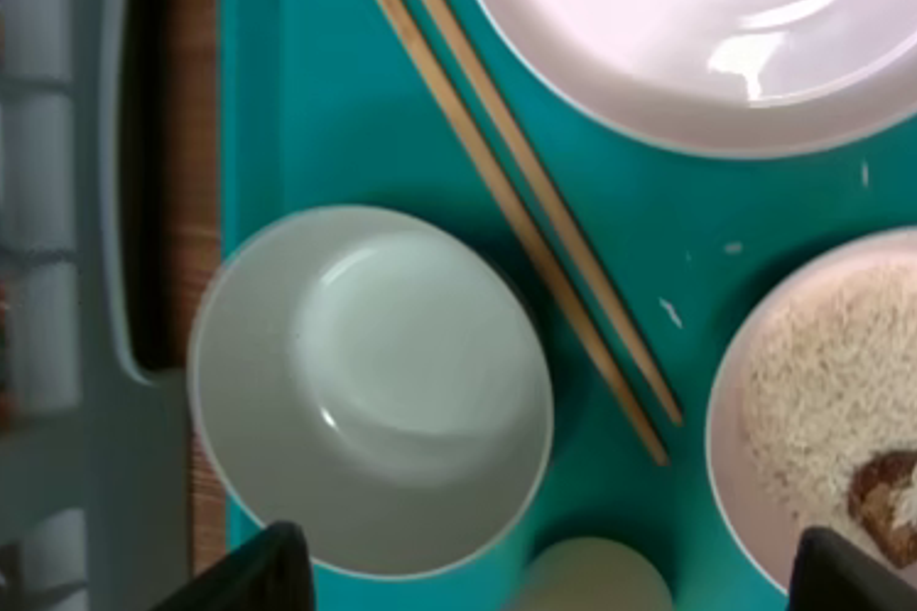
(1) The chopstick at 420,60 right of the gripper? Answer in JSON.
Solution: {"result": false}
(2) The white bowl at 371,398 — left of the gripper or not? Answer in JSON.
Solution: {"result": true}
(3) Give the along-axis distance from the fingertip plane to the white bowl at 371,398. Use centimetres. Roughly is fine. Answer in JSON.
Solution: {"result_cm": 18}
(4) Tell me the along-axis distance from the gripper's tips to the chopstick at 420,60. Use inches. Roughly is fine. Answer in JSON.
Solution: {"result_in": 8}
